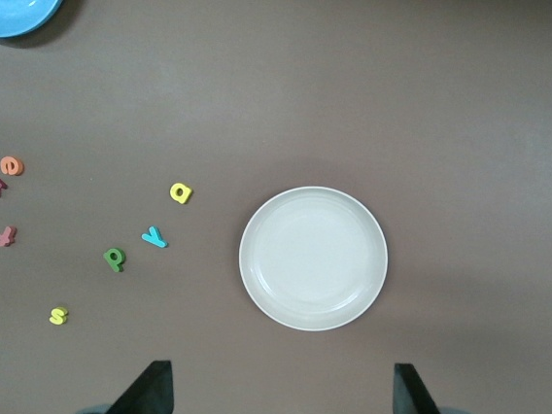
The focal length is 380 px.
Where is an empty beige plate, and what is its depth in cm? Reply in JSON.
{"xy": [314, 258], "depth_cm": 52.5}
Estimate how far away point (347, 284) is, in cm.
52.8
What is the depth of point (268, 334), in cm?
55.1
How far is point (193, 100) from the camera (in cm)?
50.2
